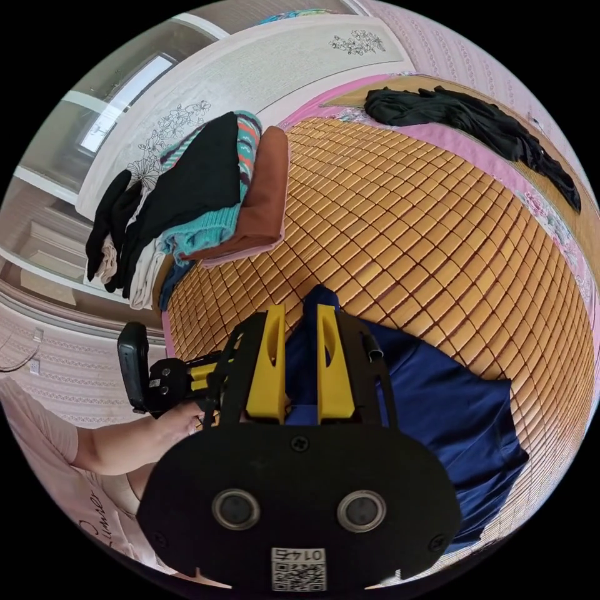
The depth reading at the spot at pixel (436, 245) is 18.3 cm.
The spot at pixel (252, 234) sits 23.7 cm from the camera.
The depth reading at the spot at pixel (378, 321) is 20.1 cm.
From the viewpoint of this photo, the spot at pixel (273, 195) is 24.4 cm away.
